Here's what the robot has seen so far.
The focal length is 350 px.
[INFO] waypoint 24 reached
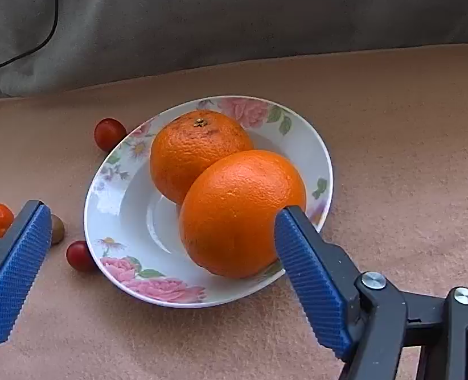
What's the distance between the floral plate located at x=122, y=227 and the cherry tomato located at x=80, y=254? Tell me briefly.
About 1.5 inches apart.
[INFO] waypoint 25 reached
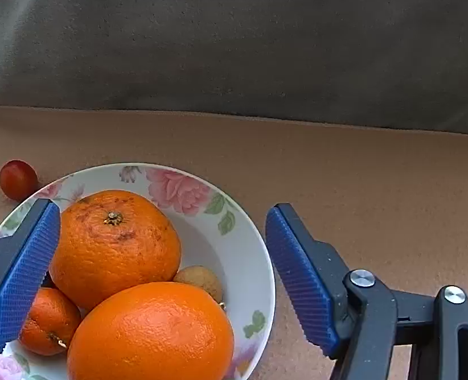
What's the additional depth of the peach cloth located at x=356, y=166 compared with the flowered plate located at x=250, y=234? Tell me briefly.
by 2.0 inches
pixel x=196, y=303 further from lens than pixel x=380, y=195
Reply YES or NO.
NO.
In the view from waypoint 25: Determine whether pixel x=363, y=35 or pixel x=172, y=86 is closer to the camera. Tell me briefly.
Pixel x=363, y=35.
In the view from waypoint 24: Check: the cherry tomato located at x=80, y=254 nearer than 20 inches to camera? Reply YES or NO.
YES.
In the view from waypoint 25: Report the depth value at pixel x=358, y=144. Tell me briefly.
Its depth is about 10.4 inches.
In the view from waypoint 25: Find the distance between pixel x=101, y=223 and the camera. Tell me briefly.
Roughly 6.7 inches.
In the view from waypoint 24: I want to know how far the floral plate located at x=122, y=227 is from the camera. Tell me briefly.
The floral plate located at x=122, y=227 sits about 9.8 inches away.
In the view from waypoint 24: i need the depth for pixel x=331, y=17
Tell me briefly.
11.1 inches, roughly.
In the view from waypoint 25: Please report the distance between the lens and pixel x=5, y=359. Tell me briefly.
Around 6.0 inches.
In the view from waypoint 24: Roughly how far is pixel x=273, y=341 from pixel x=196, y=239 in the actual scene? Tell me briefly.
About 3.2 inches apart.
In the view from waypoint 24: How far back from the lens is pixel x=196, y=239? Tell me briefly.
About 7.1 inches from the camera.
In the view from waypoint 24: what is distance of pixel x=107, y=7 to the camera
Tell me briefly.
Around 10.9 inches.
